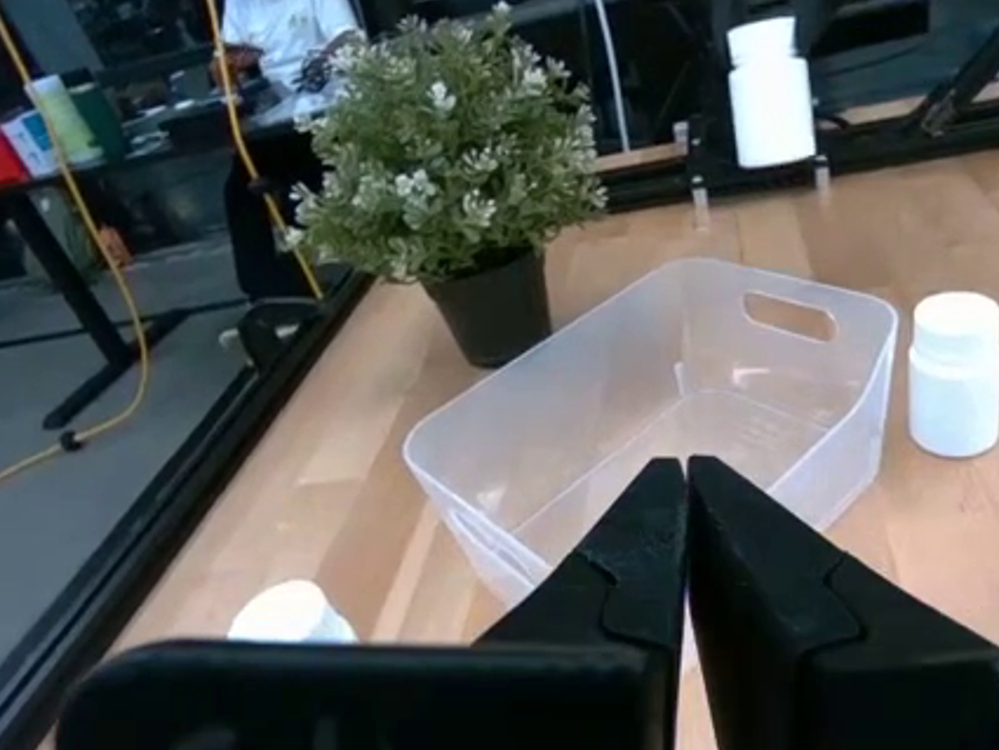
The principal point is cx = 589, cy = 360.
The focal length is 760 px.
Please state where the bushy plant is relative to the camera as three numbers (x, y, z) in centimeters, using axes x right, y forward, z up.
(-7.4, 41.4, 12.4)
